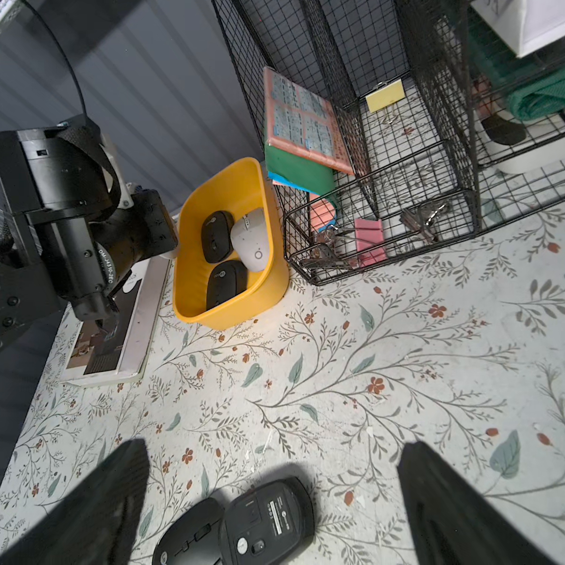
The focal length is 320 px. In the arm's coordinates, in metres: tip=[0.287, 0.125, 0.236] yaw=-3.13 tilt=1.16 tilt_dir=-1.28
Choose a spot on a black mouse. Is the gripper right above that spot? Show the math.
Black mouse: at (188, 544)
Where the gripper would land: (428, 496)
Gap right in the picture ~ -0.226 m
Gap up in the picture ~ -0.036 m
Picture right, in the arm's axes = (cos(yaw), sin(yaw)) = (cos(-3.13), sin(-3.13)) = (-1.000, -0.012)
Picture up, in the arm's axes = (-sin(yaw), cos(yaw)) = (0.012, -1.000)
Move = gap right * picture right + gap up * picture up = -0.226 * (-1.000, -0.012) + (-0.036) * (0.012, -1.000) = (0.226, 0.039) m
New position = tip + move = (0.287, 0.125) + (0.226, 0.039) = (0.513, 0.164) m
Distance to move = sqrt(0.226**2 + 0.039**2) = 0.229 m
Lined up (within 0.02 m)? 0.229 >= 0.02, so no
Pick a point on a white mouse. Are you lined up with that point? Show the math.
White mouse: at (250, 230)
Where the gripper would land: (428, 496)
Gap right in the picture ~ -0.156 m
Gap up in the picture ~ 0.297 m
Picture right, in the arm's axes = (cos(yaw), sin(yaw)) = (cos(-3.13), sin(-3.13)) = (-1.000, -0.012)
Picture up, in the arm's axes = (-sin(yaw), cos(yaw)) = (0.012, -1.000)
Move = gap right * picture right + gap up * picture up = -0.156 * (-1.000, -0.012) + 0.297 * (0.012, -1.000) = (0.160, -0.295) m
New position = tip + move = (0.287, 0.125) + (0.160, -0.295) = (0.447, -0.170) m
Distance to move = sqrt(0.160**2 + (-0.295)**2) = 0.336 m
Lined up (within 0.02 m)? 0.336 >= 0.02, so no
